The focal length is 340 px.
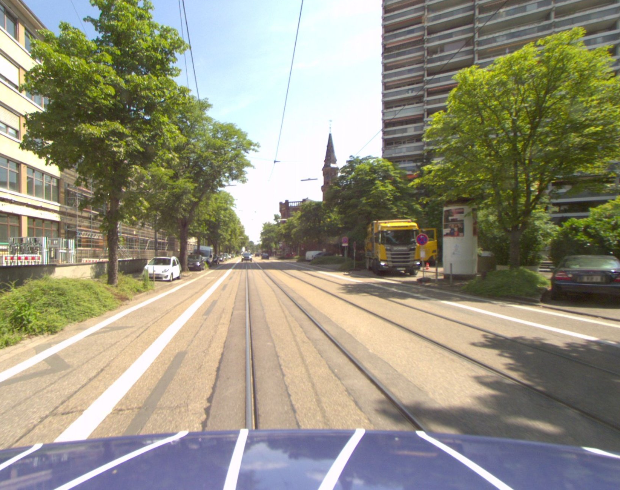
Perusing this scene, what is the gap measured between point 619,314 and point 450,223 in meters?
9.25

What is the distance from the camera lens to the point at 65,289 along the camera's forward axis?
7944 mm

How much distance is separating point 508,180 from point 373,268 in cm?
1148

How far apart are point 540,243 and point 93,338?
77.2 feet

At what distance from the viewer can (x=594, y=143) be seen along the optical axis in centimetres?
1432

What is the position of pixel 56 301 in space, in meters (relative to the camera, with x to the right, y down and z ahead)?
(-5.91, 1.30, 6.99)

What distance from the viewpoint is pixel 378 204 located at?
105ft

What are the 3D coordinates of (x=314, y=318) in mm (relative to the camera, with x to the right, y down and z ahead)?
(33, 1904, 9011)

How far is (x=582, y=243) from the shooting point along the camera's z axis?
1890 centimetres

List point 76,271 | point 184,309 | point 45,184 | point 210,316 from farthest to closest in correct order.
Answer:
point 45,184 → point 76,271 → point 184,309 → point 210,316

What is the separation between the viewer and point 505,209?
1685 cm

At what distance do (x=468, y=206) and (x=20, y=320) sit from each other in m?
17.8

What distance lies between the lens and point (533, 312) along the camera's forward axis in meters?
11.3

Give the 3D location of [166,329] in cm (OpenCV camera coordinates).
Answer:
(-318, 186, 704)

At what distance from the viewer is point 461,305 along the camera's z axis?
1210 centimetres

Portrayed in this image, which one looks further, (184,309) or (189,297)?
(189,297)

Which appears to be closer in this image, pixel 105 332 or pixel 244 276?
pixel 105 332

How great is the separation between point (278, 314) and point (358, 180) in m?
25.4

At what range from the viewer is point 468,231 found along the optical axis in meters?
19.3

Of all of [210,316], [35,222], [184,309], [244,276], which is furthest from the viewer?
[35,222]

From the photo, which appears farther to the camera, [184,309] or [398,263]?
[398,263]

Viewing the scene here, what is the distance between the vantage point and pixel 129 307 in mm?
10119

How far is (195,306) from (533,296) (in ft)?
35.7
